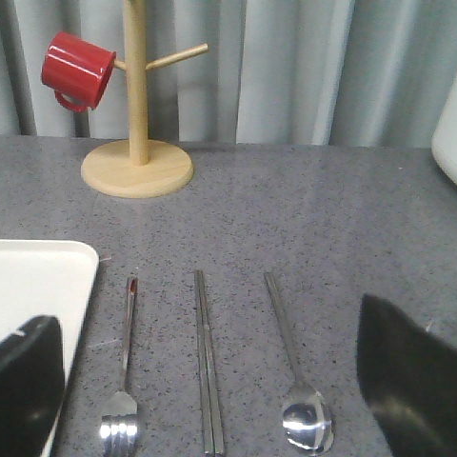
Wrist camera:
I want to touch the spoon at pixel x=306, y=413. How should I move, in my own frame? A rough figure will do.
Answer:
right: 69 mm, down: 182 mm, forward: 173 mm
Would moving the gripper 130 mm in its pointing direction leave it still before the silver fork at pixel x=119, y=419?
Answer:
yes
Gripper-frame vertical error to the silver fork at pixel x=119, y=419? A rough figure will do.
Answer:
down: 178 mm
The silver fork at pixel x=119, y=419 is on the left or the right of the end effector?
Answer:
left
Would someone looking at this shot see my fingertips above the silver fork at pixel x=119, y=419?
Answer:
yes
